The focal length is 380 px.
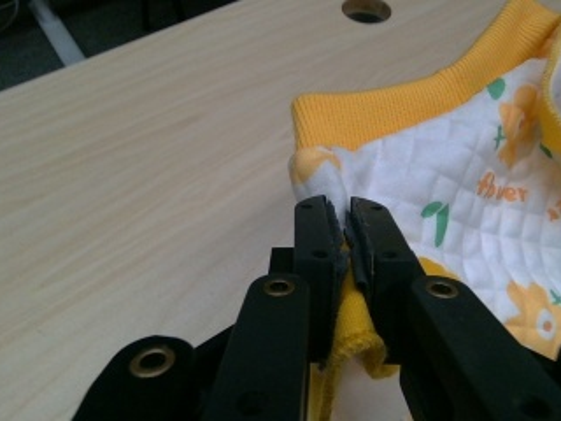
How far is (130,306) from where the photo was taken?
22.3 centimetres

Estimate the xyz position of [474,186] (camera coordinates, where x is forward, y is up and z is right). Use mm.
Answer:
(128, 8, 68)

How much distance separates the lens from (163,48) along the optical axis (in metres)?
0.351

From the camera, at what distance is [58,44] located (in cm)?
138.3

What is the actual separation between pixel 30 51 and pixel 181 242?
1.503m

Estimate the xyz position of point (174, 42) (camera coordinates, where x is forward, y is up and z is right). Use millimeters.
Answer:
(355, 154, -96)

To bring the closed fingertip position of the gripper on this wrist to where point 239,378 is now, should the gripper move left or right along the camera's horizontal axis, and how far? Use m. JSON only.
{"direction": "left", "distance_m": 0.023}

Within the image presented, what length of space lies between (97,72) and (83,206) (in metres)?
0.138

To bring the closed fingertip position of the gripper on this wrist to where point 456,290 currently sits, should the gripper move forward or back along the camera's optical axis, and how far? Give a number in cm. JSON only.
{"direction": "back", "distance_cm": 4.5}

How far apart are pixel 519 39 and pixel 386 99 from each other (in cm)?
6.9

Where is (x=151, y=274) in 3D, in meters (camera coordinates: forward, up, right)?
(0.234, -0.038, -0.077)

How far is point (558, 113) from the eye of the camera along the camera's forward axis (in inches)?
4.76

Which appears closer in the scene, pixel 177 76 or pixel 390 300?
pixel 390 300

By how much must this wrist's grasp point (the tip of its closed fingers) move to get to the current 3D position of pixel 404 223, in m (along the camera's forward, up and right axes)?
(0.001, 0.004, 0.020)

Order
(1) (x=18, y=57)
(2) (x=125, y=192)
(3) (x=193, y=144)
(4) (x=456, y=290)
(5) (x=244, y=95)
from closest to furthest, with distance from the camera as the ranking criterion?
(4) (x=456, y=290)
(2) (x=125, y=192)
(3) (x=193, y=144)
(5) (x=244, y=95)
(1) (x=18, y=57)

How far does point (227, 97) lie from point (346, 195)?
234mm

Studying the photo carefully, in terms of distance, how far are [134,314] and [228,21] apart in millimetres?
288

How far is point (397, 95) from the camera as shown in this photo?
0.401ft

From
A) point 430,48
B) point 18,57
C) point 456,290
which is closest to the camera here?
point 456,290

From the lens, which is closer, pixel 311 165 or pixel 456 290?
pixel 456 290

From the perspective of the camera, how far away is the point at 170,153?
28.4 centimetres

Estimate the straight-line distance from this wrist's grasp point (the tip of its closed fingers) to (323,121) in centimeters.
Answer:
3.6

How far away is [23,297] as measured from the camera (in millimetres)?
228

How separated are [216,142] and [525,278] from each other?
0.218 metres

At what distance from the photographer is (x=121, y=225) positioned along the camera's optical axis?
0.828 ft

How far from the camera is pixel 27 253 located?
243mm

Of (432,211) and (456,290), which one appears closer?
(456,290)
